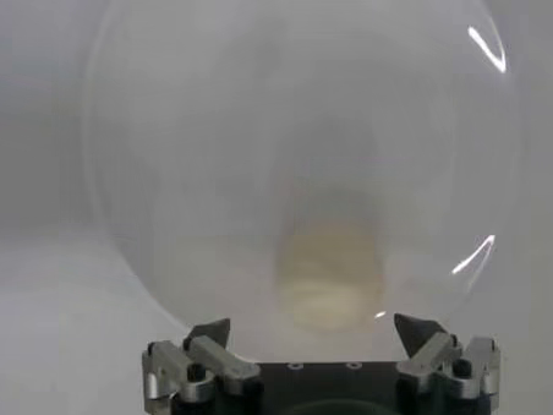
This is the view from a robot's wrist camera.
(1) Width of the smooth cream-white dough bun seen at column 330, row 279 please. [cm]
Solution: Around 8.3 centimetres across.
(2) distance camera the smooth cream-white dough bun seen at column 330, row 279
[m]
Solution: I'd say 0.309 metres.
